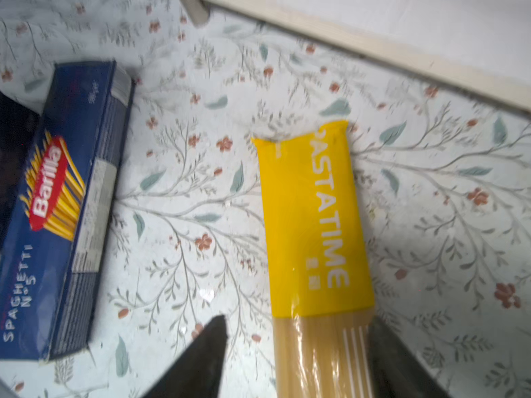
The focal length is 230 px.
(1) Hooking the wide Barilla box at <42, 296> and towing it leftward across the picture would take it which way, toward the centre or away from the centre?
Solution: Away from the centre
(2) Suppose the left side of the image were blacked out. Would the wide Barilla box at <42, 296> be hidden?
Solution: Yes
